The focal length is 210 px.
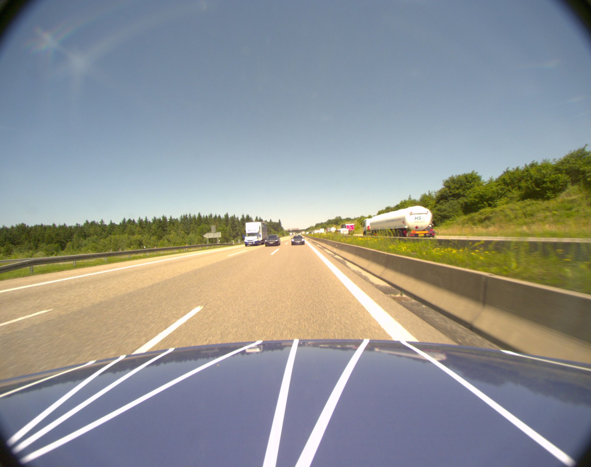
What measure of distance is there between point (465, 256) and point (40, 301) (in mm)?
11515

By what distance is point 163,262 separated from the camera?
47.8 ft

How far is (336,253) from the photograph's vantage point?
48.1ft

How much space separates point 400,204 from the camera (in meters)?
64.5

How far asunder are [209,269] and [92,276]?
5249 millimetres

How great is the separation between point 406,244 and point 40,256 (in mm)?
47667

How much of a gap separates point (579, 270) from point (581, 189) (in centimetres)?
3345

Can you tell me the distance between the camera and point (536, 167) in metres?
29.7

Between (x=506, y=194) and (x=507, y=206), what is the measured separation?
366 centimetres

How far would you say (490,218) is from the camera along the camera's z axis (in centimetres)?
2932

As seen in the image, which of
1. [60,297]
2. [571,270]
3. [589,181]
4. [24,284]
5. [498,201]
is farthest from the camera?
[498,201]

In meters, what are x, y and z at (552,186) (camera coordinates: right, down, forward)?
(30.05, -5.80, 24.39)

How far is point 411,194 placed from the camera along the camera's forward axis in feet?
207

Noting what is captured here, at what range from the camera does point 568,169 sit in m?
24.3

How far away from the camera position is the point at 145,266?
12.5 metres

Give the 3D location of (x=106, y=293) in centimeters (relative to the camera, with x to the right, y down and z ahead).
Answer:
(-591, 180, 645)

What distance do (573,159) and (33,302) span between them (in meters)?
46.9

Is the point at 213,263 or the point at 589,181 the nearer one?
the point at 213,263

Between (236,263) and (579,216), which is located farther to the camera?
(579,216)

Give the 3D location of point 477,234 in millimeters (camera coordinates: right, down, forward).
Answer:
(22456, -98, 25718)

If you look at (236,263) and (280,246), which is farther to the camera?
(280,246)

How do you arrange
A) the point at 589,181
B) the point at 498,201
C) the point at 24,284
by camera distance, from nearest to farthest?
the point at 24,284 → the point at 589,181 → the point at 498,201

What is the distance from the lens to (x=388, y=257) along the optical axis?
6734 mm
